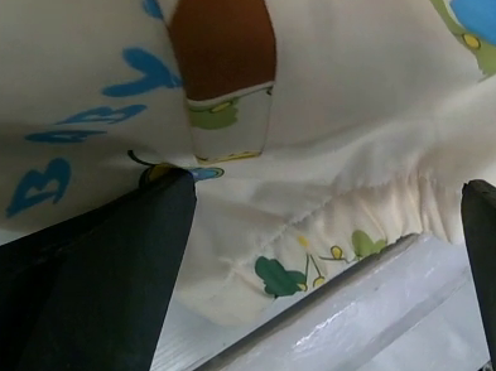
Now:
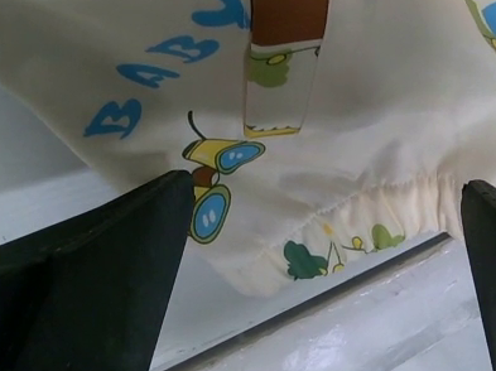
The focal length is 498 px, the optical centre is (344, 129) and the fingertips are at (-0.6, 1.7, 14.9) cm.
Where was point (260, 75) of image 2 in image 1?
[204, 121]
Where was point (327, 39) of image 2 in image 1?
[280, 76]
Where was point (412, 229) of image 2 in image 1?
[395, 233]
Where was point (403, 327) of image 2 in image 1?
[384, 317]
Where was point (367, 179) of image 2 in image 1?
[342, 183]
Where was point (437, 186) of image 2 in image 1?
[418, 185]
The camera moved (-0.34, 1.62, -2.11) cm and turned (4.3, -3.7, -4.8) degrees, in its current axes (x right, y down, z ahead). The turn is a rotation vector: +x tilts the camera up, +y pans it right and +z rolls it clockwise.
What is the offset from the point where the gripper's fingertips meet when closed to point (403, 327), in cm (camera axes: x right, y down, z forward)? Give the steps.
Match in image 1: (384, 317)
Lens distortion: small
With the camera's turn undone = (384, 317) rotated by (-4.3, 3.7, 4.8) degrees = (400, 367)
Shift in y = 367 − 327 = 40 px
Pixels from centre = 367 − 129 = 238 px
Depth = (focal length × move down − pixels from centre × move ahead) ÷ shift = (498 × 1.62 − 238 × (-2.11)) ÷ 40 = (806.76 − (-502.18)) ÷ 40 = 1308.94 ÷ 40 = 32.7 cm
Right of the camera = (x − centre x) × depth ÷ focal length = (403 − 344) × 32.7 ÷ 498 = 3.9 cm
Down from the camera = (y − centre y) × depth ÷ focal length = (327 − 129) × 32.7 ÷ 498 = 13.0 cm
From the fingertips = (right, down, depth) − fingertips = (3.9, 13.0, 32.7) − (-0.6, 1.7, 14.9) = (4.5, 11.3, 17.8) cm
Would closing now pinch that exact spot? no
